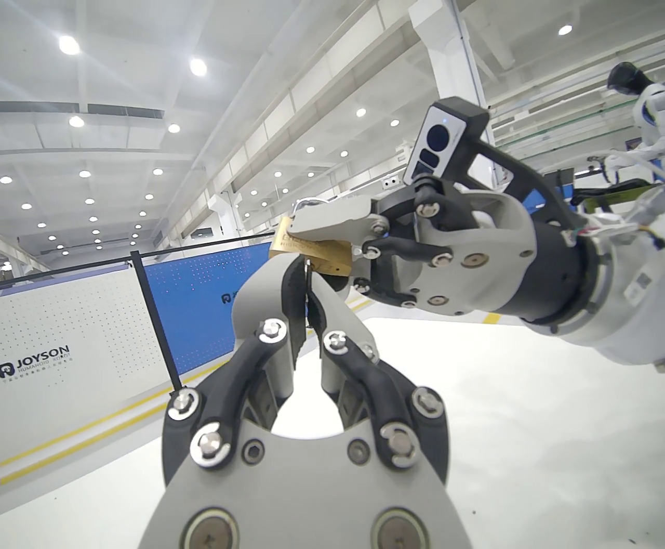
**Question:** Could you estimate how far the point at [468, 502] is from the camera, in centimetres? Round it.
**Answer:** The point at [468, 502] appears at a camera distance of 20 centimetres.

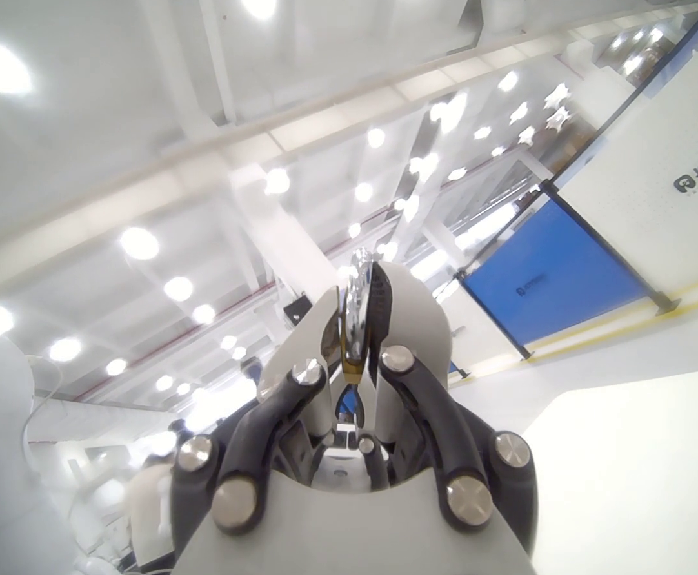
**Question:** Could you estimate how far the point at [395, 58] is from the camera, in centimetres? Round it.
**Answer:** The point at [395, 58] appears at a camera distance of 316 centimetres.

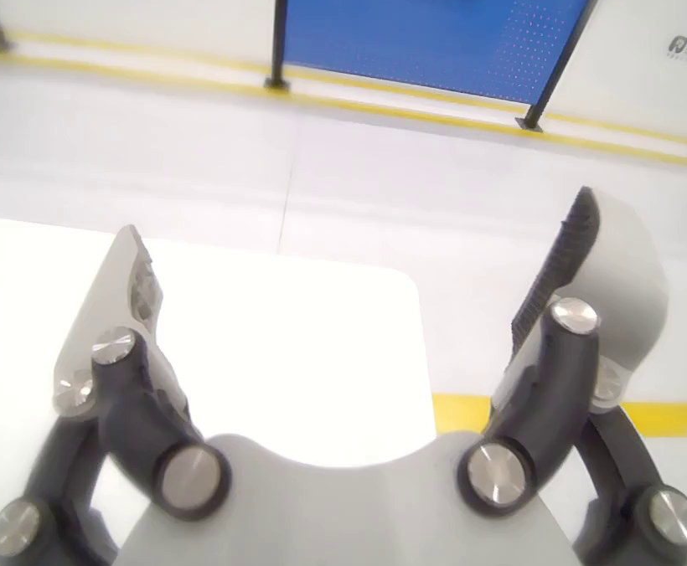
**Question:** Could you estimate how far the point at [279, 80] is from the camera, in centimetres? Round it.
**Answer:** The point at [279, 80] appears at a camera distance of 195 centimetres.

